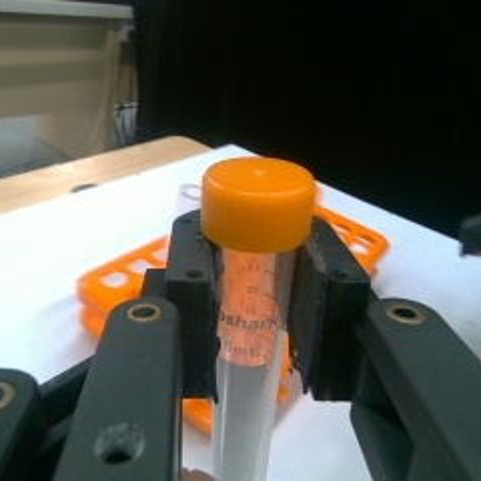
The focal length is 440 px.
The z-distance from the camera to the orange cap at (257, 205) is 8.3 cm.
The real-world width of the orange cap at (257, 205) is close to 2.3 cm.
